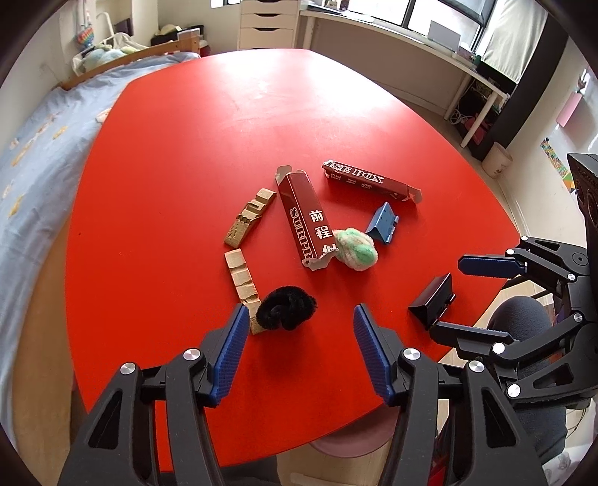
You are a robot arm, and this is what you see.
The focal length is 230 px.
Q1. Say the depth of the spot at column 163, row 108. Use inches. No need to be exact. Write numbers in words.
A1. ten inches

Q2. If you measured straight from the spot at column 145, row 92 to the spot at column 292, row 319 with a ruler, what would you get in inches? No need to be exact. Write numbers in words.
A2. nineteen inches

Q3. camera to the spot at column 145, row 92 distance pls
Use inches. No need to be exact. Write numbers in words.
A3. eleven inches

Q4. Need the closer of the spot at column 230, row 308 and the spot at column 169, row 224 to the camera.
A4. the spot at column 230, row 308

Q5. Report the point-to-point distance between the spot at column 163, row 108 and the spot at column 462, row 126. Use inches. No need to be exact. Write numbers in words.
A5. eighty-three inches

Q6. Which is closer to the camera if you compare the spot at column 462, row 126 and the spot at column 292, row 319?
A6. the spot at column 292, row 319

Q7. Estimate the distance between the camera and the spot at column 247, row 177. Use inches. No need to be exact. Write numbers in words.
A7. eight inches

